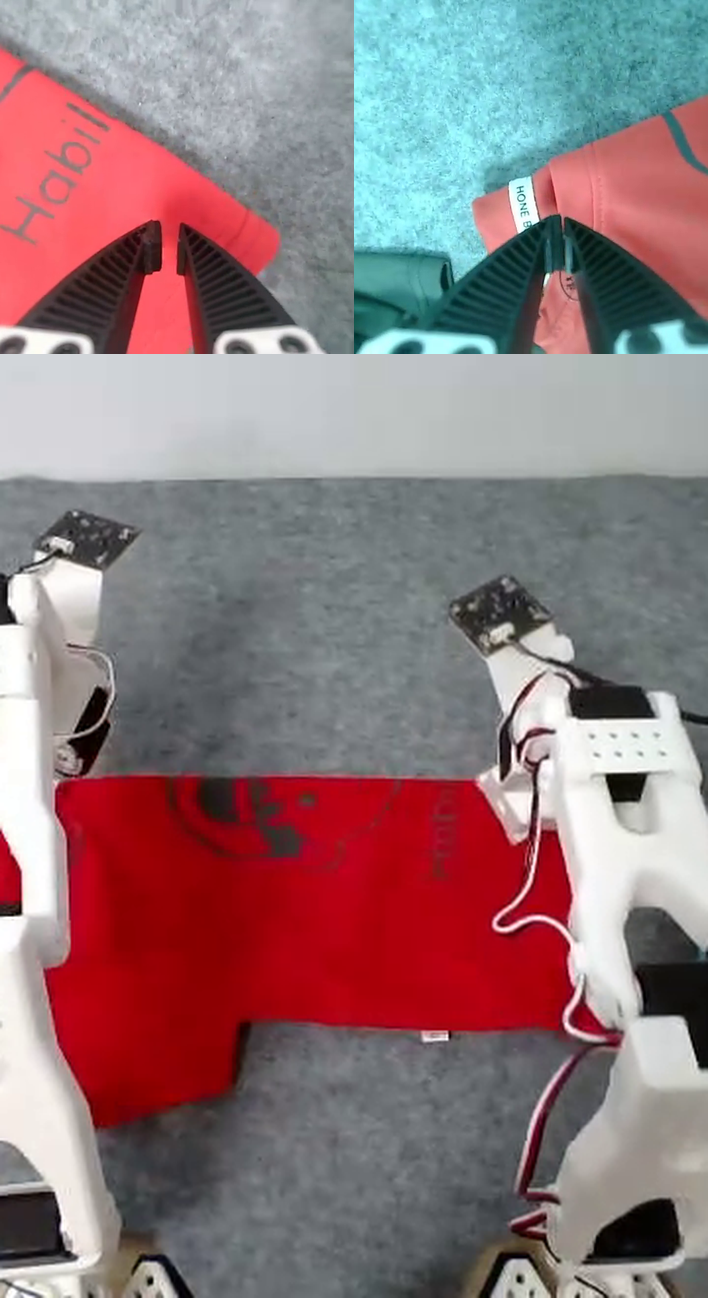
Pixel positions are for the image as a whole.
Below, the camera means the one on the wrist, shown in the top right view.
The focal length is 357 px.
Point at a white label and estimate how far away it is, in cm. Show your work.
Pixel: (523, 205)
Endpoints: (511, 207), (535, 202)
Size in pixels = sqrt((535 - 511)^2 + (207 - 202)^2) = 25 px
Actual size: about 1.0 cm
Distance from the camera = focal length * actual size / size in pixels = 357 * 1.0 / 25 = 14.3 cm
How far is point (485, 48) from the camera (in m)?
0.152
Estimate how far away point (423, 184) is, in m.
0.170
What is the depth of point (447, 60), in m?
0.154
